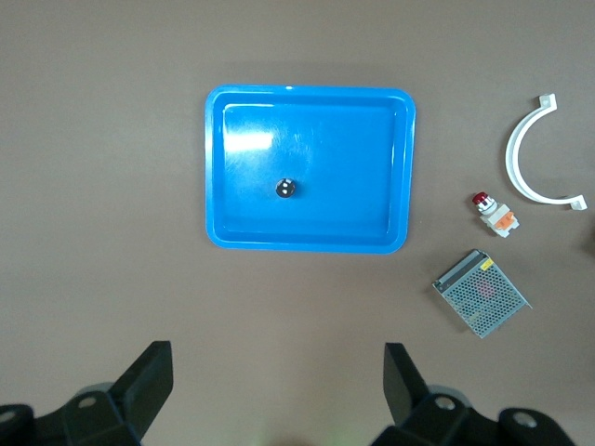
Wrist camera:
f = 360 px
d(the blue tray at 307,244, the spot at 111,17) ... 48.7 centimetres.
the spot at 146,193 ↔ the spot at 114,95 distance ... 17.0 centimetres.
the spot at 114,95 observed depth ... 59.5 centimetres.
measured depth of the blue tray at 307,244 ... 60.2 centimetres.
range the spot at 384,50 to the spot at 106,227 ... 55.8 centimetres.
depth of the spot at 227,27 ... 57.5 centimetres.
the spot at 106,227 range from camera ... 63.2 centimetres.
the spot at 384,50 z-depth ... 57.6 centimetres.
